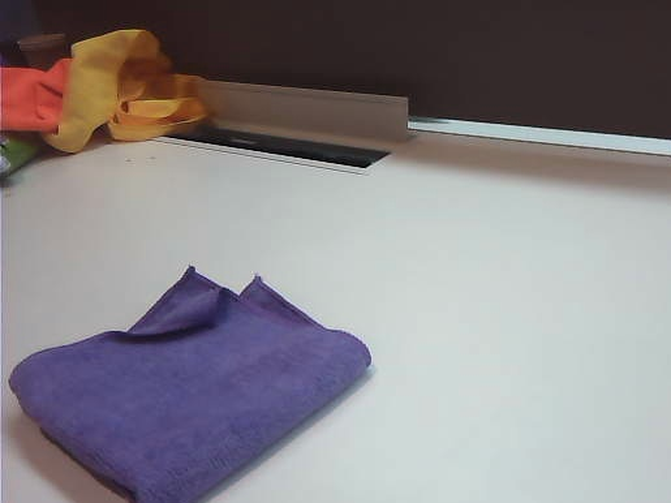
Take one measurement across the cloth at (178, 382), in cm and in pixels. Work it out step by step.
True span ≈ 16.0 cm
Endpoints: (73, 459), (290, 303)
Span in pixels = √((290 − 73)² + (459 − 303)²) = 267 px
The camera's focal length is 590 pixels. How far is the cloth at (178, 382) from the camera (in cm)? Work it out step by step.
Depth = focal length × true span / span in pixels = 590 × 16.0 / 267 = 35.4 cm
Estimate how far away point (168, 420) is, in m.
0.316
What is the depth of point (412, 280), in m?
0.460
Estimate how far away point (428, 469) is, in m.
0.301
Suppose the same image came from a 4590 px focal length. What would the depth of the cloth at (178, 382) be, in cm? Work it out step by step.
Depth = focal length × true span / span in pixels = 4590 × 16.0 / 267 = 275.1 cm
